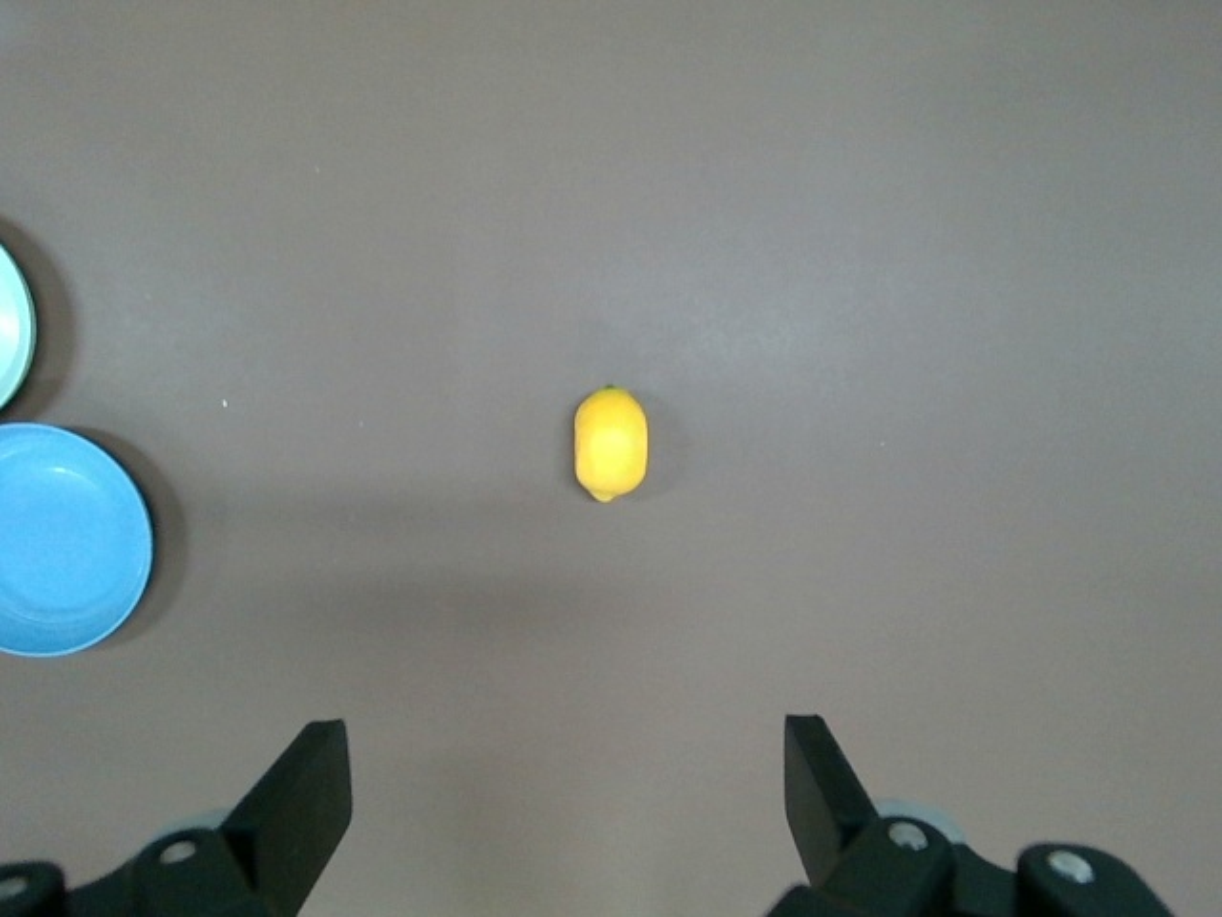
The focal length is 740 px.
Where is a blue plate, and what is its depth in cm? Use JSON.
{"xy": [73, 516], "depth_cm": 63.0}
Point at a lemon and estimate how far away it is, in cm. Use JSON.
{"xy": [608, 425], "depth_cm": 56.1}
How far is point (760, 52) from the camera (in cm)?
59.0
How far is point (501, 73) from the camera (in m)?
0.594
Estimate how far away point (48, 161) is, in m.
0.605
